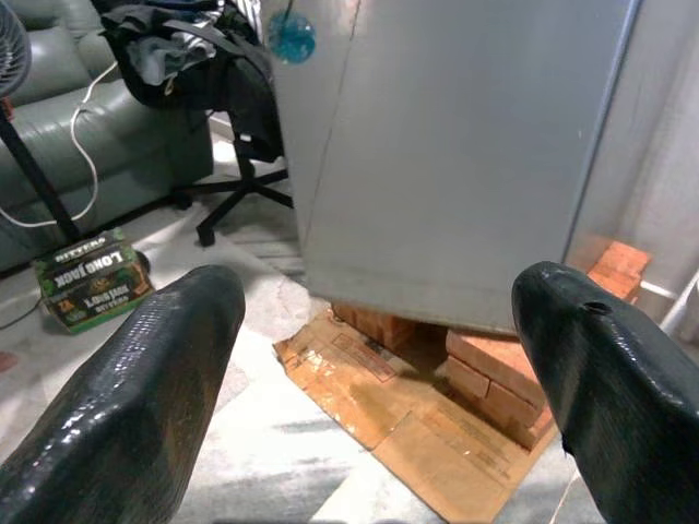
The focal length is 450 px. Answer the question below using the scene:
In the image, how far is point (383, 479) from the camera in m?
0.83

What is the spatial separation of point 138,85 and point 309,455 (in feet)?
3.33

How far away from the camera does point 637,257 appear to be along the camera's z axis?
3.182ft

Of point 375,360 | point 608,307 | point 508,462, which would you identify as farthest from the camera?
point 375,360

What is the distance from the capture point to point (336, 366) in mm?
1038

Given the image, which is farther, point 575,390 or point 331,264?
point 331,264

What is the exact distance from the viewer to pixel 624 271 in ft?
3.10

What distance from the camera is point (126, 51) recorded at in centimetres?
111.4

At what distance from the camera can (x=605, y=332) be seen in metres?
0.07

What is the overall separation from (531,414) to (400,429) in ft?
0.84

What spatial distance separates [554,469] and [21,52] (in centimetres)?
136.9

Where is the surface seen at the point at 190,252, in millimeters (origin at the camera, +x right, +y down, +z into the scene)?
(-514, -24, 1414)

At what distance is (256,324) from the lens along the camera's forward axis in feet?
3.80

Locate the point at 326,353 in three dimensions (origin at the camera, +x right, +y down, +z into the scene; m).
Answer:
(-0.064, 0.222, 1.070)

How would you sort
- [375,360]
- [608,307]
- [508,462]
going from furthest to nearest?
1. [375,360]
2. [508,462]
3. [608,307]

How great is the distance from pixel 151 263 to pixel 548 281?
1.45 meters

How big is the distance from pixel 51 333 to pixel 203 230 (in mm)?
491

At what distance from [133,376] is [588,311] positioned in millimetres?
71

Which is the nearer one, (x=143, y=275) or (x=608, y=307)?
(x=608, y=307)

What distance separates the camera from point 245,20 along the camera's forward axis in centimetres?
124.0

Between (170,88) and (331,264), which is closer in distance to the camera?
(331,264)

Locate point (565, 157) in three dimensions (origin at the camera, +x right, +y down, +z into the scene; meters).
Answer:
(0.281, -0.136, 0.587)

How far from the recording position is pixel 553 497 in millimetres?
781
